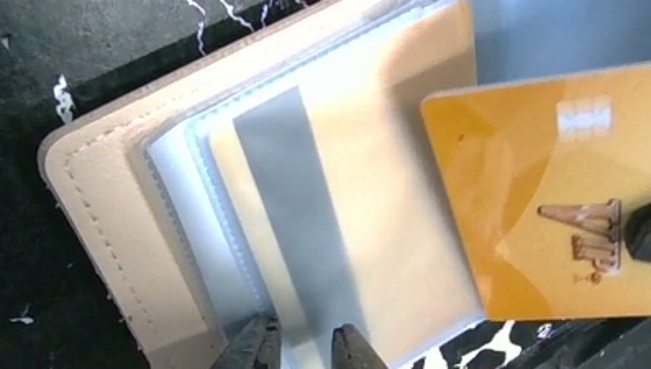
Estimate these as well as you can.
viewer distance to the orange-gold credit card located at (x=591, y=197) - 14.0 cm.
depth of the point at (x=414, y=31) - 13.2 cm.
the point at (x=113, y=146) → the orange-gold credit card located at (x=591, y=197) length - 9.0 cm.
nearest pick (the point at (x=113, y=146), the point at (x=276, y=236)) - The point at (x=113, y=146).
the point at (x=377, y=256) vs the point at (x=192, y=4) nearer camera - The point at (x=192, y=4).
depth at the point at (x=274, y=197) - 13.0 cm.
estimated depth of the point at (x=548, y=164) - 13.6 cm.
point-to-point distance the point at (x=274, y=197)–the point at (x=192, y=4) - 3.7 cm.
